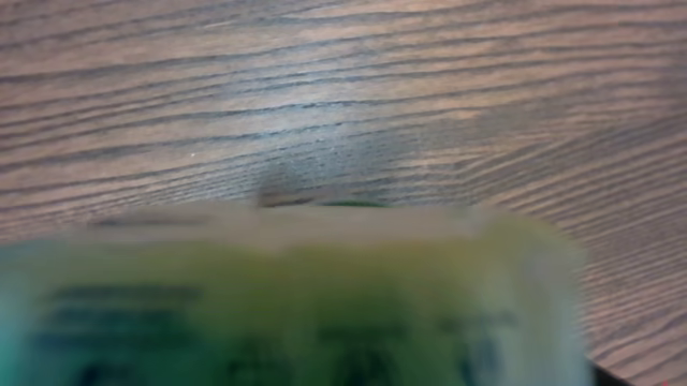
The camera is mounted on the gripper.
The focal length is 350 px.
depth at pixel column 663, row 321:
164 millimetres
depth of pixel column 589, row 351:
159 millimetres
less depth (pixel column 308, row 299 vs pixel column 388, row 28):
pixel column 308, row 299
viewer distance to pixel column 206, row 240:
130 millimetres
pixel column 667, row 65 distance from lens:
163 millimetres
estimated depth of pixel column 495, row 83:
152 millimetres
